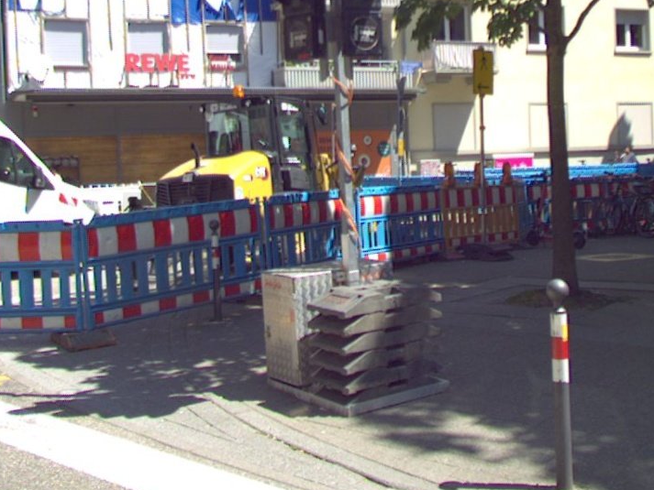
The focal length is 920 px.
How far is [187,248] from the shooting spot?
8416 mm

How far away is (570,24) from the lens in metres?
8.05

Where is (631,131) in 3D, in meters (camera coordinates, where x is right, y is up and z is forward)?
(11.26, 4.12, 33.97)

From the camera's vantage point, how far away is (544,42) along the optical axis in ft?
28.4

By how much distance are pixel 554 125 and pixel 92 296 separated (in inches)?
953

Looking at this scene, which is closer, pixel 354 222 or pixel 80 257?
pixel 80 257

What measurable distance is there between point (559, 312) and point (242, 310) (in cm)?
299

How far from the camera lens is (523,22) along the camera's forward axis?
27.6ft

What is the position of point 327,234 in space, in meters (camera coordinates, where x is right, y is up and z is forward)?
(0.00, 0.12, 10.09)

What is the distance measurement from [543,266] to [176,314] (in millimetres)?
5729

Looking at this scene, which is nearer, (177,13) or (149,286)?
(149,286)

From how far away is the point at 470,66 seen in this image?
29960mm

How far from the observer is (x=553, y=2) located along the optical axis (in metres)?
8.07

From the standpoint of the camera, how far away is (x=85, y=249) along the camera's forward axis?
25.6 ft

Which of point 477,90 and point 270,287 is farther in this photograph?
point 477,90

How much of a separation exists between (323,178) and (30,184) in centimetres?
411

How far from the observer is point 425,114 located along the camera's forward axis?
3051 cm

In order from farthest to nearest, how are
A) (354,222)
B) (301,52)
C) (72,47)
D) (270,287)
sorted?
1. (301,52)
2. (72,47)
3. (354,222)
4. (270,287)

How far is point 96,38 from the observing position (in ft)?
85.4

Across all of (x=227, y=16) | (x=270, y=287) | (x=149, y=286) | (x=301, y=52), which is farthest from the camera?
(x=301, y=52)

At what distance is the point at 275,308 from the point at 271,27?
20326 millimetres

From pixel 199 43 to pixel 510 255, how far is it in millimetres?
16978

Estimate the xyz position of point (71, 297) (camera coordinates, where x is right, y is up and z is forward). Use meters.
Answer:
(-3.25, -0.64, 11.61)
